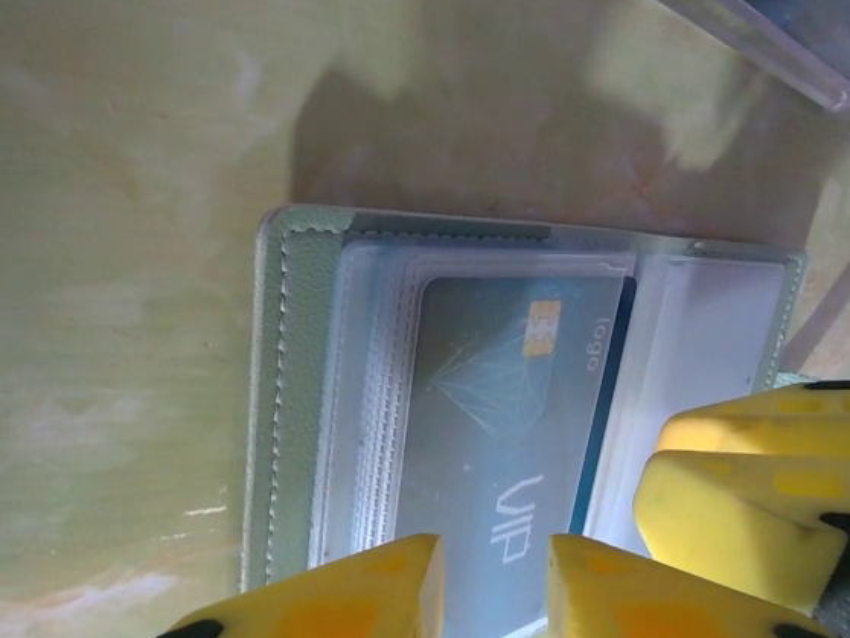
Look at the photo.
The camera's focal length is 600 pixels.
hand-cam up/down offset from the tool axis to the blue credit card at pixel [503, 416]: Up: 0.3cm
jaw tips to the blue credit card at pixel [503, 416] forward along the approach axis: 2.5cm
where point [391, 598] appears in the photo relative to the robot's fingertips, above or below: Below
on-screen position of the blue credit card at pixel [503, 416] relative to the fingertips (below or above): Above
